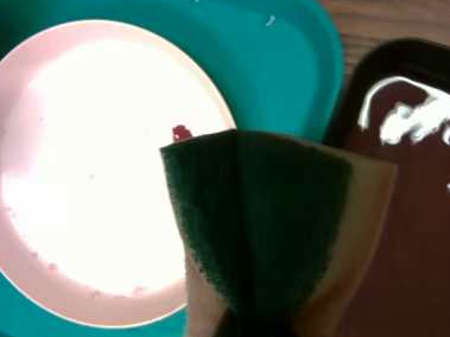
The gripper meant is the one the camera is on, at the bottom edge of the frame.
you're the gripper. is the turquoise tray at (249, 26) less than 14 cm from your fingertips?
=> No
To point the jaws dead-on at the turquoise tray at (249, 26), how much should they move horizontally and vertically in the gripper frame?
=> 0.3 cm left, 6.3 cm up
